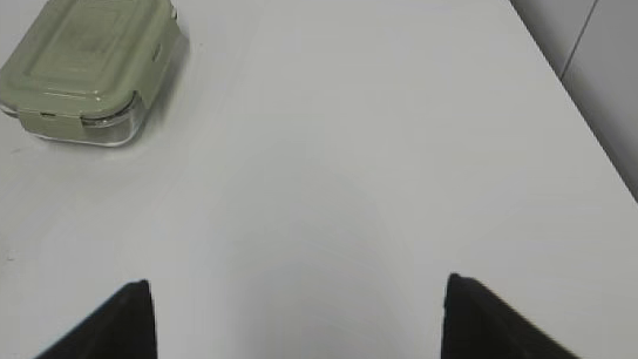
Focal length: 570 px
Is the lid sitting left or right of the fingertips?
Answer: left
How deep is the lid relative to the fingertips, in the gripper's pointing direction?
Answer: 0.326 metres
